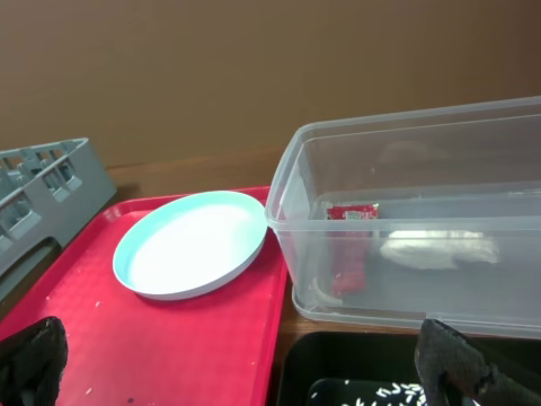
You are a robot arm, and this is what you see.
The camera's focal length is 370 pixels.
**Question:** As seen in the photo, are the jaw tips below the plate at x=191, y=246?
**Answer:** Yes.

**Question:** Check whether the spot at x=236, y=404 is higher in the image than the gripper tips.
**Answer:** No.

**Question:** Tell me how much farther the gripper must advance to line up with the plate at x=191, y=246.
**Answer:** 29.7 cm.

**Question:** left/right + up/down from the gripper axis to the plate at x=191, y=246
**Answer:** Left 6.1 cm / down 15.5 cm.

